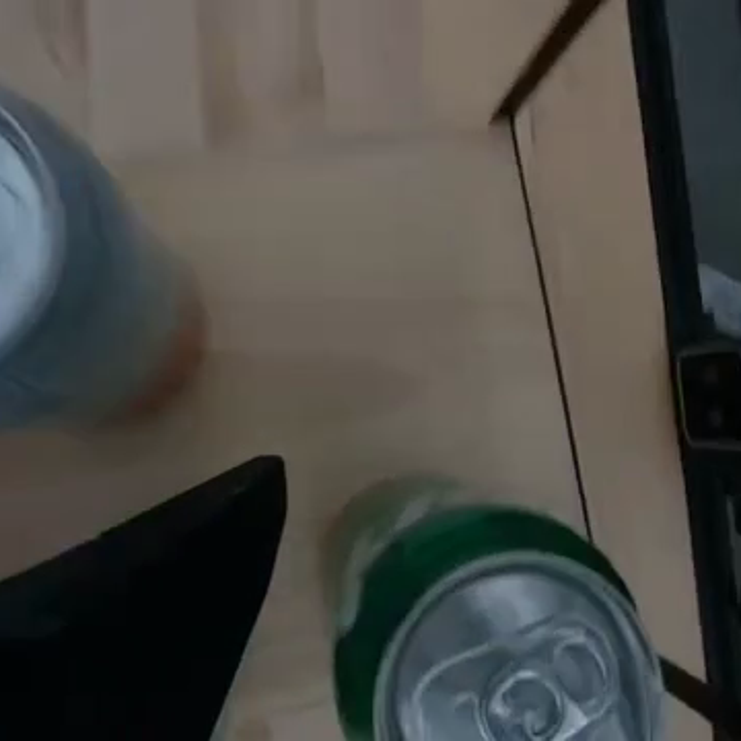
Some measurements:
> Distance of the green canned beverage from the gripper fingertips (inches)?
1.1
